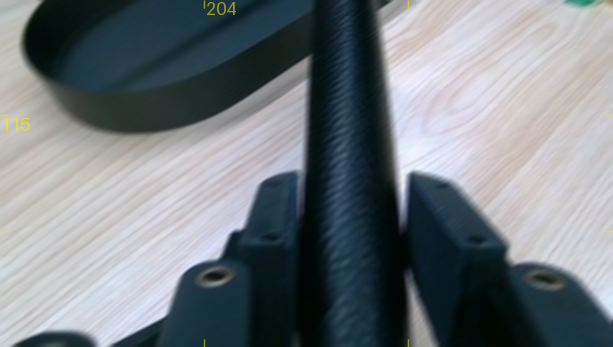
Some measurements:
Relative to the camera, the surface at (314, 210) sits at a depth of 10 centimeters.
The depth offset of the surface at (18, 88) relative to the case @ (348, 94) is 15 centimeters.
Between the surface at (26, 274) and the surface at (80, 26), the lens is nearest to the surface at (26, 274).
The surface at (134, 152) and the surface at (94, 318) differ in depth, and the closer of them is the surface at (94, 318).
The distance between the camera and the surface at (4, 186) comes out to 23 centimeters.
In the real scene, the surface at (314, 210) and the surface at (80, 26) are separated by 28 centimeters, point to point.
